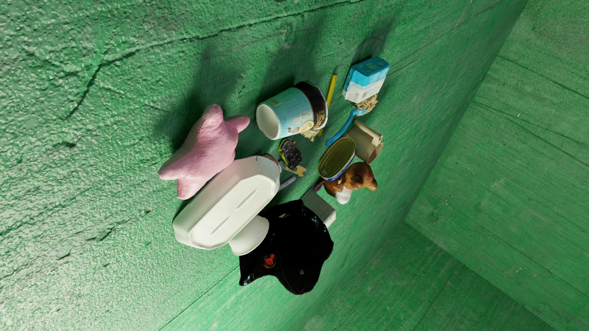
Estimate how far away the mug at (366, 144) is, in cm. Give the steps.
Opposite edges: (347, 132), (379, 152)
Real size: about 12.1 cm
Apparent size = sqrt((379 - 347)^2 + (152 - 132)^2) = 38 px
Focal length: about 420 px
Distance from the camera = focal length * real size / apparent size = 420 * 12.1 / 38 = 133.7 cm
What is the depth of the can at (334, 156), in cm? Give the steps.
Opposite edges: (352, 139), (322, 178)
Real size: about 15.1 cm
Apparent size = sqrt((352 - 322)^2 + (178 - 139)^2) = 49 px
Distance from the camera = focal length * real size / apparent size = 420 * 15.1 / 49 = 129.4 cm
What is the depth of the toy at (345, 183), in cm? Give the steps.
Opposite edges: (327, 193), (373, 173)
Real size: about 16.3 cm
Apparent size = sqrt((373 - 327)^2 + (193 - 173)^2) = 50 px
Distance from the camera = focal length * real size / apparent size = 420 * 16.3 / 50 = 136.9 cm
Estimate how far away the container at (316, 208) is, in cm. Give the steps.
Opposite edges: (305, 192), (334, 221)
Real size: about 13.3 cm
Apparent size = sqrt((334 - 305)^2 + (221 - 192)^2) = 41 px
Distance from the camera = focal length * real size / apparent size = 420 * 13.3 / 41 = 136.2 cm
